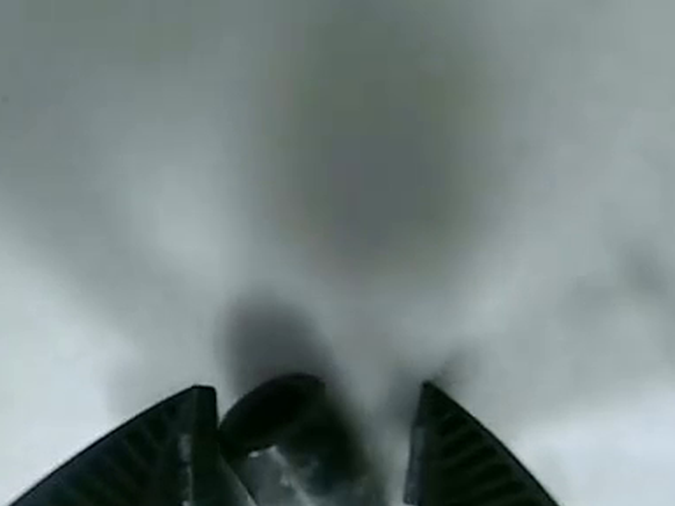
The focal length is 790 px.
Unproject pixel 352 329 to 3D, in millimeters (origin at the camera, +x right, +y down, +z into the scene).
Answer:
(2, 12, 124)

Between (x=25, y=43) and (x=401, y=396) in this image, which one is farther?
(x=401, y=396)

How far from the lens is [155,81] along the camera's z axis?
0.108 m

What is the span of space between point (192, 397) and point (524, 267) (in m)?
0.055

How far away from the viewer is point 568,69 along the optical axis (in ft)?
0.342

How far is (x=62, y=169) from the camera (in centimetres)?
11.5

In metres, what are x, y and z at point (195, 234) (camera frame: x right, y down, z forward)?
(-0.021, -0.003, 0.119)

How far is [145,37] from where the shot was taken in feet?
0.347

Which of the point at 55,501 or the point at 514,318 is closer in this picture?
the point at 55,501

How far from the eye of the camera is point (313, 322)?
0.124 m

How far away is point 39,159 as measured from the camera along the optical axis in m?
0.115

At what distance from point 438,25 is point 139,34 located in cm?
3.9

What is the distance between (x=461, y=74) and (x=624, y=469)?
7.1 cm

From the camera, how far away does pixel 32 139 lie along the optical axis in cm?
11.4

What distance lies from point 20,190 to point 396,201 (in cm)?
5.7

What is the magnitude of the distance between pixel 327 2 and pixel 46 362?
76 millimetres

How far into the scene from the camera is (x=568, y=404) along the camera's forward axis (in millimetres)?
127

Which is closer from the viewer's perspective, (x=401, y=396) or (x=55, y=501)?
(x=55, y=501)

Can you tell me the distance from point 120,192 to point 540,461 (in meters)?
0.081

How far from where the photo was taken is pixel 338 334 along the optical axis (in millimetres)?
125

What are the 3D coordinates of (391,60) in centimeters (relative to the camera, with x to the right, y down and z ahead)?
(0.7, -2.5, 10.5)
